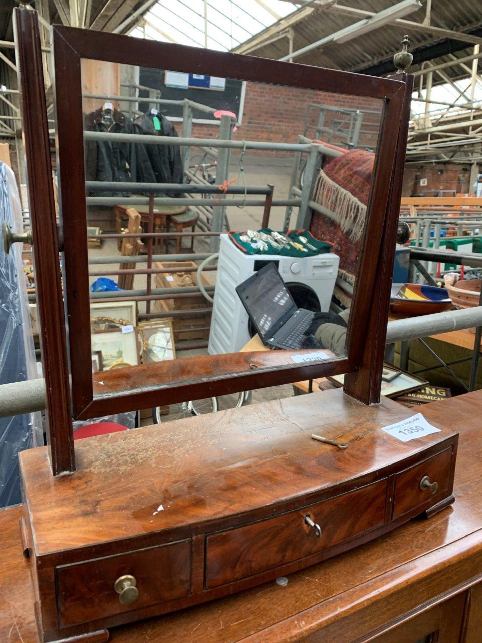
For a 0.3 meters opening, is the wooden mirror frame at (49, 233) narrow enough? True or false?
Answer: False.
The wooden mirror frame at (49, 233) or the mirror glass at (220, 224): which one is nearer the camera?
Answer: The wooden mirror frame.
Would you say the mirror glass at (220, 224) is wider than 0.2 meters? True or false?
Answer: True.
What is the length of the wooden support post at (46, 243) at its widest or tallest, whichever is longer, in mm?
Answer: 520 millimeters.
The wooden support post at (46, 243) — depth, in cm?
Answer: 83.1 centimeters.
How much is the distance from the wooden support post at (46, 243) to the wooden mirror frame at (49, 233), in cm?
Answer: 1.2 centimeters.
